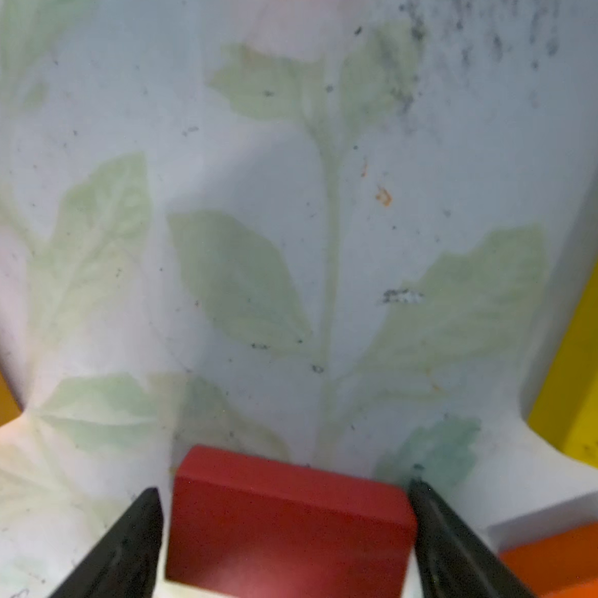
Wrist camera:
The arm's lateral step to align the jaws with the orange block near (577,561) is 70 mm right.
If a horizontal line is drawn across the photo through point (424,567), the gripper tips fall above it.
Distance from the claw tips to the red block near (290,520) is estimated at 12 mm.
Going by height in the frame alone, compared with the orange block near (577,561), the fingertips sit higher.
